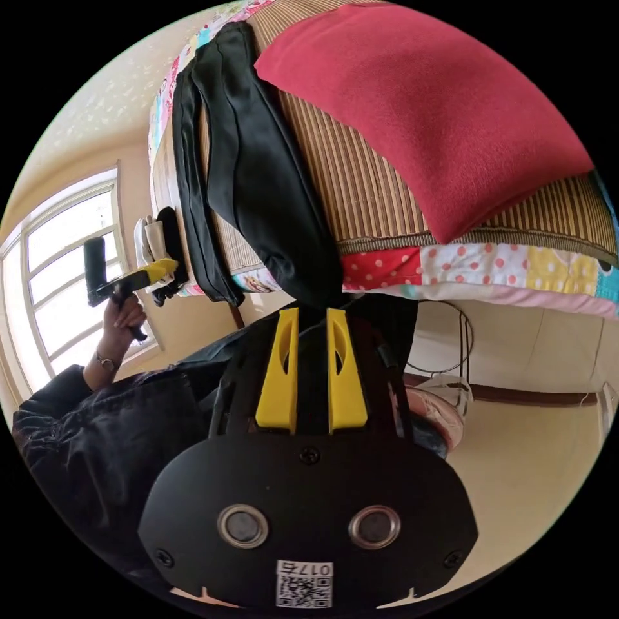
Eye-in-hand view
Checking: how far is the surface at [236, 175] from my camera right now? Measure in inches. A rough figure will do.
8 inches

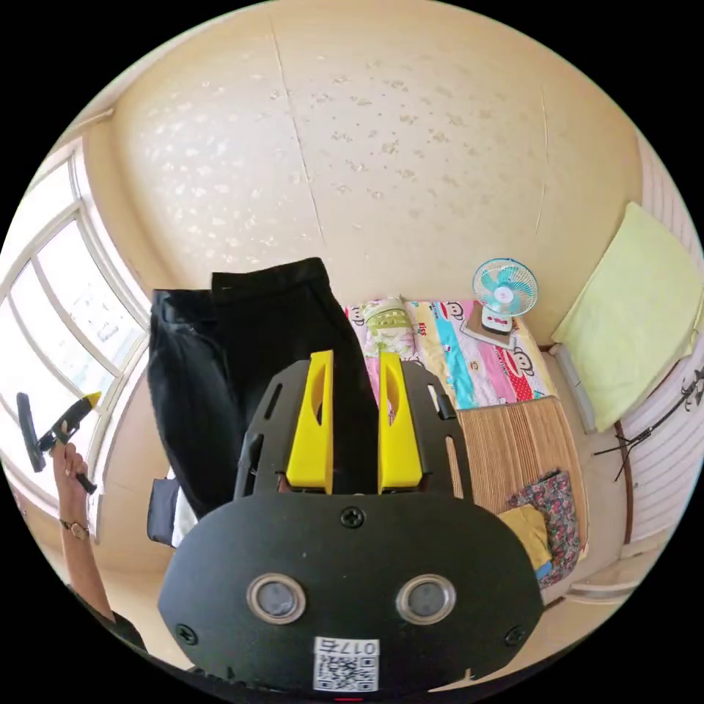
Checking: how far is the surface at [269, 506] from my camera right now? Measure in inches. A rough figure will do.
2 inches

